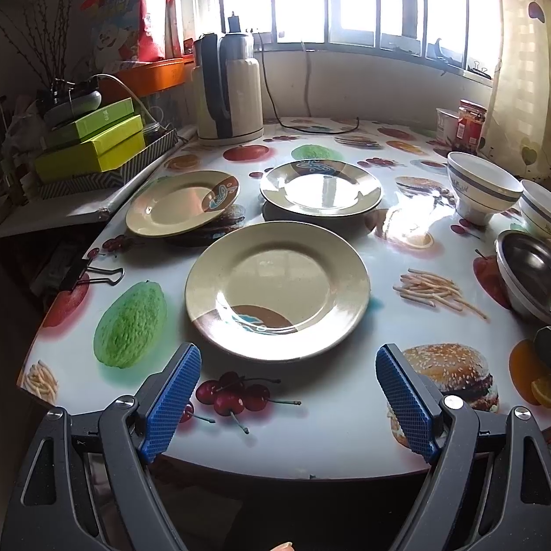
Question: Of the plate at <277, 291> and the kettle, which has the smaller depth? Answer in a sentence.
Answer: It looks like the plate is nearer.

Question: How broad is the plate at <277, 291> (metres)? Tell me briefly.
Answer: Just about 0.147 metres.

